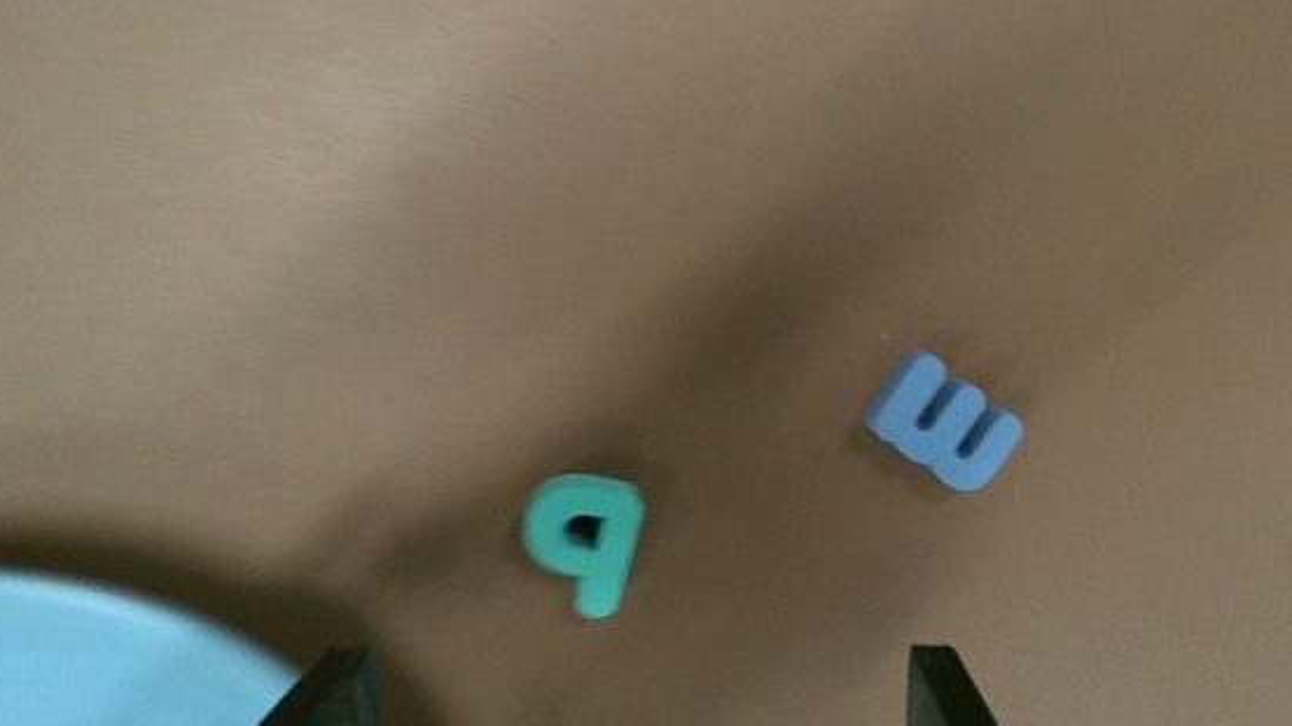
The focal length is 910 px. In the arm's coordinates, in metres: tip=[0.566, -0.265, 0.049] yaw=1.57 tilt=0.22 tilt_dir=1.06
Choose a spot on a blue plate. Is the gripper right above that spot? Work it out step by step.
Blue plate: at (82, 687)
Spot straight below the gripper: (617, 556)
Offset right in the image ≈ -0.112 m
Offset up in the image ≈ -0.015 m
Image right, in the arm's axes = (cos(yaw), sin(yaw)) = (cos(1.57), sin(1.57)) = (0.001, 1.000)
Image up, in the arm's axes = (-sin(yaw), cos(yaw)) = (-1.000, 0.001)
Move = offset right · image right + offset up · image up = -0.112 · (0.001, 1.000) + (-0.015) · (-1.000, 0.001) = (0.015, -0.112) m
Target = tip + move = (0.566, -0.265) + (0.015, -0.112) = (0.581, -0.377) m
Distance to move = √(0.015² + (-0.112)²) = 0.113 m
Lined up (within 0.02 m)? 0.113 ≥ 0.02, so no
